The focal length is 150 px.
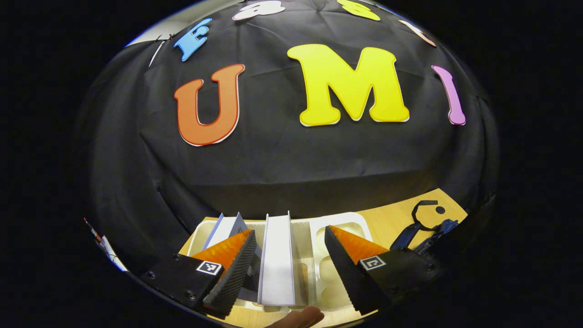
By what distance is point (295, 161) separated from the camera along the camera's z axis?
40.6 centimetres

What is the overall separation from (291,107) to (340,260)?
0.381 meters

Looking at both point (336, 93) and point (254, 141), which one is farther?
point (254, 141)

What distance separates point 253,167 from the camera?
0.421 m

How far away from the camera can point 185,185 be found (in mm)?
474

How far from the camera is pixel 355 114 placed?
34.4 cm

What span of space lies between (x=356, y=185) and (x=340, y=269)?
37.2 cm

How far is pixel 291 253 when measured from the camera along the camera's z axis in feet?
0.420

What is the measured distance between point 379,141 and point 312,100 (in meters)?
0.232

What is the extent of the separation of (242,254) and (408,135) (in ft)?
1.698

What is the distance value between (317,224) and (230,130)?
1.190ft

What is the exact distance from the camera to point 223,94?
34.9 centimetres

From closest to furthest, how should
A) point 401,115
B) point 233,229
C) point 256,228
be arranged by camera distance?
1. point 233,229
2. point 256,228
3. point 401,115

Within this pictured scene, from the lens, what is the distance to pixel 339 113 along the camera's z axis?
1.154 feet

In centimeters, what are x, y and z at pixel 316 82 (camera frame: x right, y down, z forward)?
(7.0, -25.5, 32.2)

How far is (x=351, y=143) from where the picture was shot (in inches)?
14.72

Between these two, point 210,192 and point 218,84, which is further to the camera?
point 210,192

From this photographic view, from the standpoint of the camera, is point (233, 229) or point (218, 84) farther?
point (218, 84)

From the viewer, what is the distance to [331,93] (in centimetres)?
33.2

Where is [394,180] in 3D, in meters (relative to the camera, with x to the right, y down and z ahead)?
(0.354, 0.057, 0.396)

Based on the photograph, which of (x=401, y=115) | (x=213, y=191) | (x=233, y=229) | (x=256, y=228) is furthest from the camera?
(x=213, y=191)

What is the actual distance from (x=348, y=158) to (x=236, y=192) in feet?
1.242

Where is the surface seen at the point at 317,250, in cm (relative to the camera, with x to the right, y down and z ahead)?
(4.4, 15.5, 19.3)
